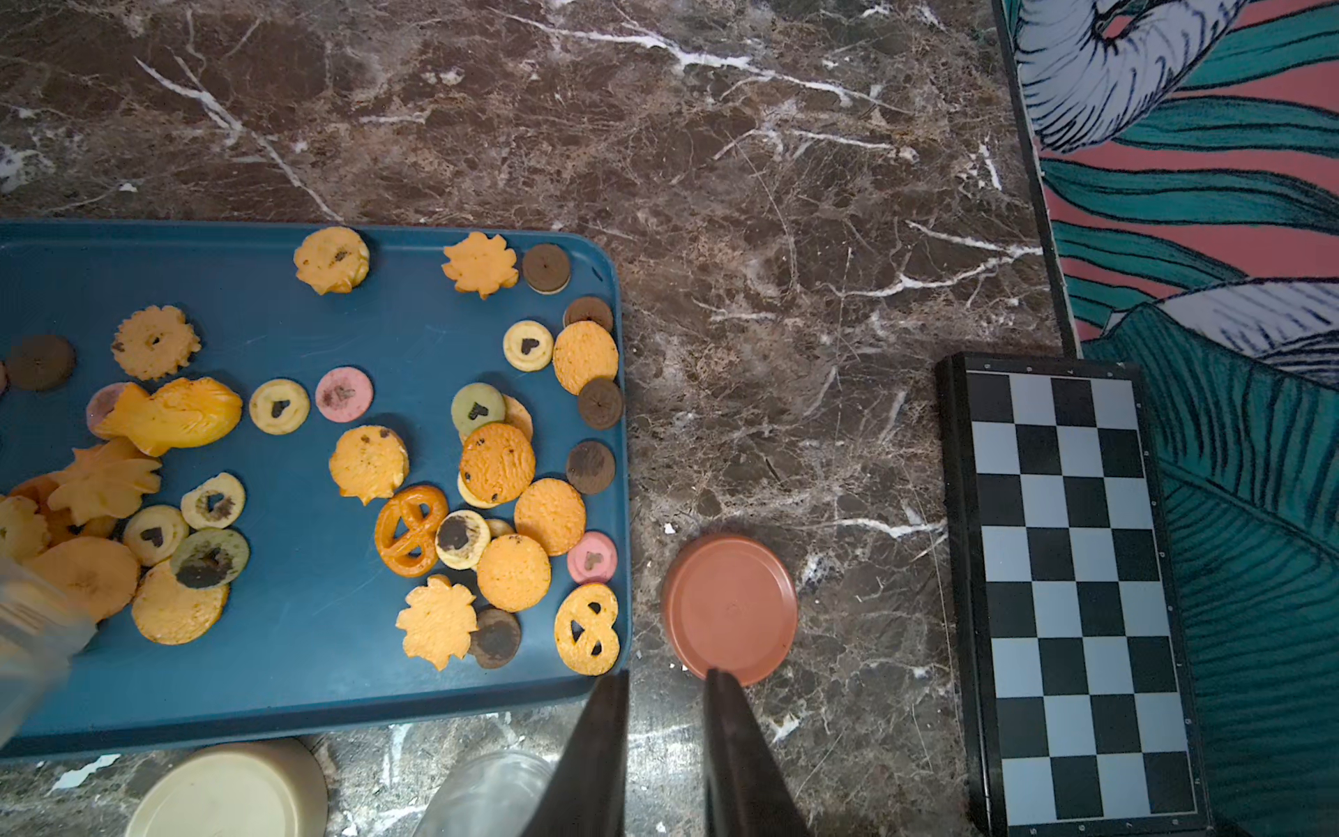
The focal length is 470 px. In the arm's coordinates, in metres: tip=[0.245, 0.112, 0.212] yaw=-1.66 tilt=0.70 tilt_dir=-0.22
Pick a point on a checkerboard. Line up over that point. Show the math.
Checkerboard: at (1072, 580)
Spot straight below the gripper: (632, 598)
Error right in the image ≈ 0.281 m
Error up in the image ≈ 0.010 m
Image right, in the arm's axes = (cos(yaw), sin(yaw)) = (cos(-1.66), sin(-1.66)) = (-0.089, -0.996)
Image up, in the arm's axes = (-sin(yaw), cos(yaw)) = (0.996, -0.089)
Move = error right × image right + error up × image up = 0.281 × (-0.089, -0.996) + 0.010 × (0.996, -0.089) = (-0.015, -0.281) m
New position = tip + move = (0.245, 0.112) + (-0.015, -0.281) = (0.230, -0.169) m
Length of the move = √((-0.015)² + (-0.281)²) = 0.281 m
Lined up already (within 0.02 m)? 0.281 ≥ 0.02, so no
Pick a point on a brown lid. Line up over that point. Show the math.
Brown lid: at (729, 609)
Spot straight below the gripper: (632, 598)
Error right in the image ≈ 0.058 m
Error up in the image ≈ -0.006 m
Image right, in the arm's axes = (cos(yaw), sin(yaw)) = (cos(-1.66), sin(-1.66)) = (-0.089, -0.996)
Image up, in the arm's axes = (-sin(yaw), cos(yaw)) = (0.996, -0.089)
Move = error right × image right + error up × image up = 0.058 × (-0.089, -0.996) + (-0.006) × (0.996, -0.089) = (-0.011, -0.057) m
New position = tip + move = (0.245, 0.112) + (-0.011, -0.057) = (0.234, 0.055) m
Length of the move = √((-0.011)² + (-0.057)²) = 0.058 m
Lined up already (within 0.02 m)? 0.058 ≥ 0.02, so no
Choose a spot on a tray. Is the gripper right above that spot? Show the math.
Tray: at (304, 674)
Spot straight below the gripper: (632, 598)
Error right in the image ≈ -0.180 m
Error up in the image ≈ -0.037 m
Image right, in the arm's axes = (cos(yaw), sin(yaw)) = (cos(-1.66), sin(-1.66)) = (-0.089, -0.996)
Image up, in the arm's axes = (-sin(yaw), cos(yaw)) = (0.996, -0.089)
Move = error right × image right + error up × image up = -0.180 × (-0.089, -0.996) + (-0.037) × (0.996, -0.089) = (-0.021, 0.183) m
New position = tip + move = (0.245, 0.112) + (-0.021, 0.183) = (0.224, 0.295) m
Length of the move = √((-0.021)² + 0.183²) = 0.184 m
Lined up (within 0.02 m)? 0.184 ≥ 0.02, so no
